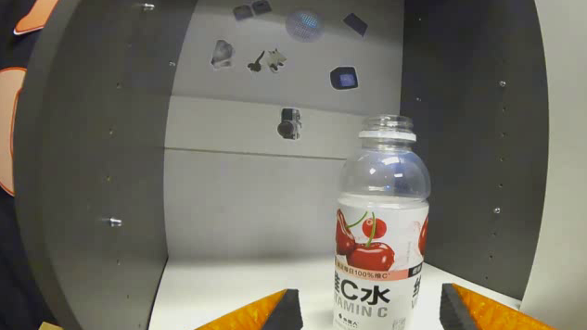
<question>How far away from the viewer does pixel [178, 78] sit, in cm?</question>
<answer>39.2cm</answer>
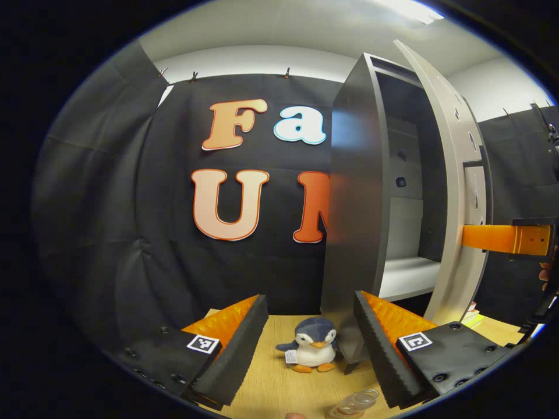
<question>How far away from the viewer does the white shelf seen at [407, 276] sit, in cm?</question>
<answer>34.9cm</answer>
